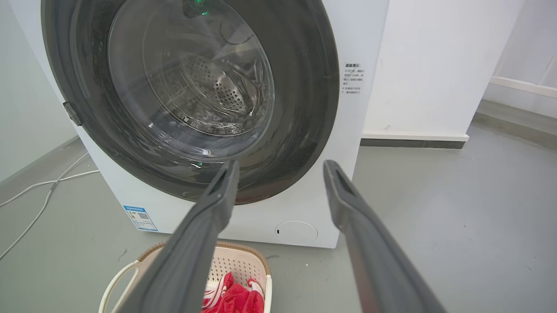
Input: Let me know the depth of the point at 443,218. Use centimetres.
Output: about 71.5 centimetres
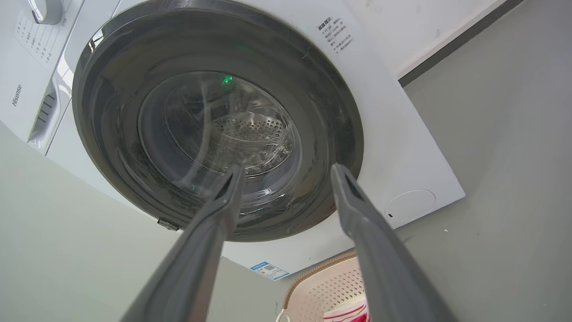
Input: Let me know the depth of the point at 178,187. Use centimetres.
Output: about 49.3 centimetres
